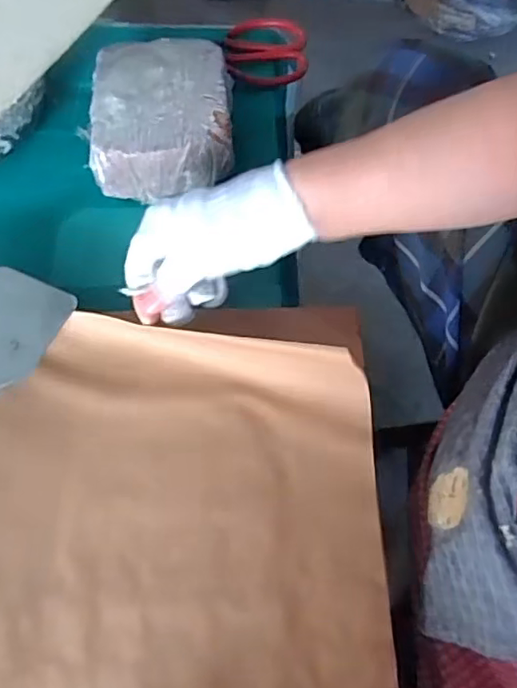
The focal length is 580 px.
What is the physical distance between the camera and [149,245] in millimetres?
404

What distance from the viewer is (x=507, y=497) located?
0.343 m

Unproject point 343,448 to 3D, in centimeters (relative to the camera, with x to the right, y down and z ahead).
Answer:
(6.2, 7.3, 41.5)

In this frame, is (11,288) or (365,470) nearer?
(365,470)

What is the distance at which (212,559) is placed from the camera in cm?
39.8

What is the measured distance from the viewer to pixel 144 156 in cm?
47.0

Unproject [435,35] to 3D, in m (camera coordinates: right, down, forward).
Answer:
(0.477, -0.835, 1.440)

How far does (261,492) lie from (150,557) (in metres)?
0.081

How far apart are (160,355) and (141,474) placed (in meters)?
0.085

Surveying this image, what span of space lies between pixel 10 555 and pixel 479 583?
0.292 metres

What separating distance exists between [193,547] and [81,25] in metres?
0.437

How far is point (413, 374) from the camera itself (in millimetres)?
1139

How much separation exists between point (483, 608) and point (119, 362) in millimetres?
293

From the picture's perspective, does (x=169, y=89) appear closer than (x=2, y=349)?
No

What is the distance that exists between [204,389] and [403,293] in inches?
8.80

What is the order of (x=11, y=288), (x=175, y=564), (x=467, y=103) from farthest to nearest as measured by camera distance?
(x=11, y=288) → (x=175, y=564) → (x=467, y=103)

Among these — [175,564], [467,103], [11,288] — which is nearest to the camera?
[467,103]

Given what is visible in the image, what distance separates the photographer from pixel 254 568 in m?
0.394

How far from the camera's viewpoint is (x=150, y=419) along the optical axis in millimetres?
432

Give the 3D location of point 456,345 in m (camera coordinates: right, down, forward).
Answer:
(0.165, 0.001, 0.467)

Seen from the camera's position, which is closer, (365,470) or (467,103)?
(467,103)

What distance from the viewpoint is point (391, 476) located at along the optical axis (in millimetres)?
1047

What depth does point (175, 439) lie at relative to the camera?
1.397 ft
